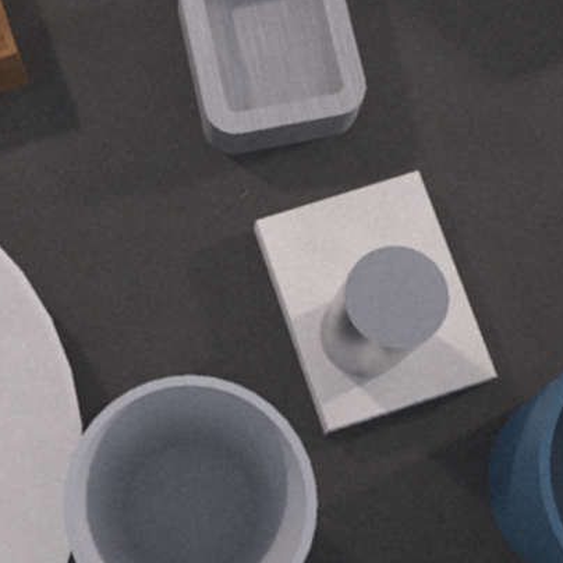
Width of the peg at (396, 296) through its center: 3.4 centimeters
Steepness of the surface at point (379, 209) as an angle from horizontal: 0 degrees
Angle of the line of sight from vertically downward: 14 degrees
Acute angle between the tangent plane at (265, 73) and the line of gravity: 90 degrees
